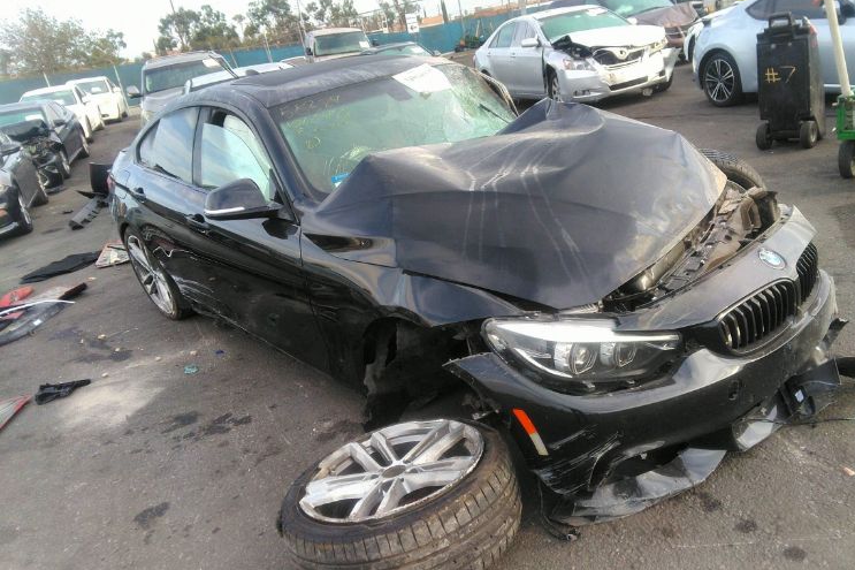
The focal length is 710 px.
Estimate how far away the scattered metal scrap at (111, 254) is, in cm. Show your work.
Endpoints: (96, 260), (128, 260)
Physical size ≈ 35.4 cm
Apparent size = 128 − 96 = 32 px
Distance = focal length × physical size ÷ apparent size = 710 × 35.4 ÷ 32 = 785.4 cm
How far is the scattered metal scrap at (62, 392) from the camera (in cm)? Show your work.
Endpoints: (34, 397), (91, 380)
Physical size ≈ 39.8 cm
Apparent size = √((91 − 34)² + (397 − 380)²) = 59 px
Distance = focal length × physical size ÷ apparent size = 710 × 39.8 ÷ 59 = 478.9 cm
